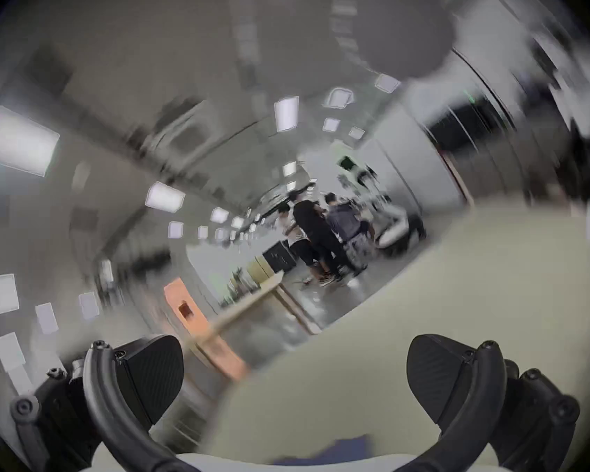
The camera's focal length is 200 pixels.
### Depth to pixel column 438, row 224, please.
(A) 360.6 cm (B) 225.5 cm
B

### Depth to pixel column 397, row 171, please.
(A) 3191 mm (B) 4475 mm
A

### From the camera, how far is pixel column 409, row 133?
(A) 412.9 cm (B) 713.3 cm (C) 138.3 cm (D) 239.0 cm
D

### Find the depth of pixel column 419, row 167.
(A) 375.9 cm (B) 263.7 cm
B

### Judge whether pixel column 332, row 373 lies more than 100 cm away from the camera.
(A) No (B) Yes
A

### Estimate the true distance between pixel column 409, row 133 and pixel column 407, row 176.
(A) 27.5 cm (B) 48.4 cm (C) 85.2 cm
C

